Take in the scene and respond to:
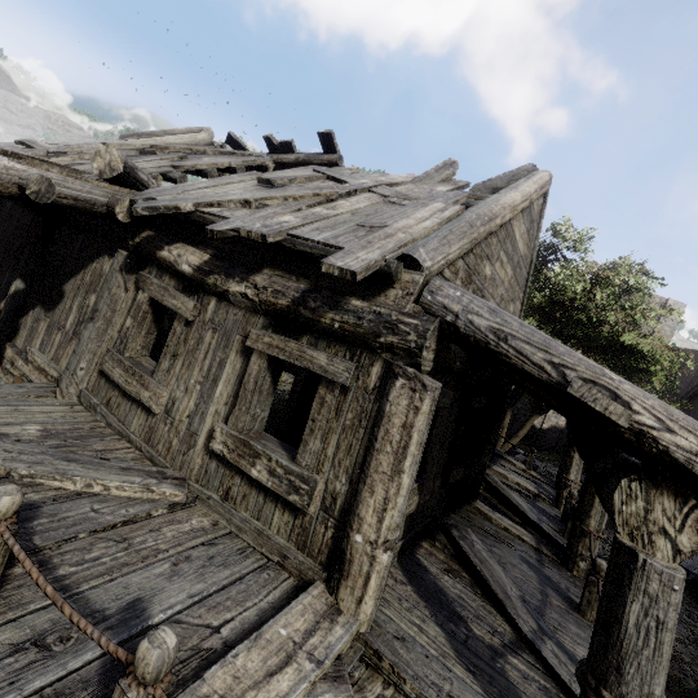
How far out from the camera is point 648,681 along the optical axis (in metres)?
2.91

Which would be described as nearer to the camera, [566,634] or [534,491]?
[566,634]

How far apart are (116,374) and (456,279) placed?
15.4 ft

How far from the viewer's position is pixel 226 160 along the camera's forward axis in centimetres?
819

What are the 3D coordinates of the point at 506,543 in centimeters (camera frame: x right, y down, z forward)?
(251, 311, 703)

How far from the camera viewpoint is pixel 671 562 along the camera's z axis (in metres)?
3.06

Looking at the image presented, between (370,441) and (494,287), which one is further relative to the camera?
(494,287)

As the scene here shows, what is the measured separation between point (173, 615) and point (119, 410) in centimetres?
318

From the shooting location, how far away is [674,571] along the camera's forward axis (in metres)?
2.93

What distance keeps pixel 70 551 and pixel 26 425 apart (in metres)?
2.19

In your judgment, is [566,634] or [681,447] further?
[566,634]

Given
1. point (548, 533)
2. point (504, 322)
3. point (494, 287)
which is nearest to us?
point (504, 322)

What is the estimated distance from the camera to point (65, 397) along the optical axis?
18.6ft

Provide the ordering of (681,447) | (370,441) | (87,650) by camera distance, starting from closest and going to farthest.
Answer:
(87,650) < (681,447) < (370,441)

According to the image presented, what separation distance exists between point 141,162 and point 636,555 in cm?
883

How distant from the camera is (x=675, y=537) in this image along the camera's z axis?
3.07m

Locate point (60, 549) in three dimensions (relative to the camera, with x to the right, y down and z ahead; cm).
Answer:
(-229, 158, 324)

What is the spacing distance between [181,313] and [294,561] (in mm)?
3143

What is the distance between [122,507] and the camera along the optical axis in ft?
12.9

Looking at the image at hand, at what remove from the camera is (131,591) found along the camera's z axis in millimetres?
3155

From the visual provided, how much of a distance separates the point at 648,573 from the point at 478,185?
250 inches

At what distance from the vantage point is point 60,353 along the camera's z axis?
6.14 m

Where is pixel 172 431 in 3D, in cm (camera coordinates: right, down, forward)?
(-214, 98, 495)
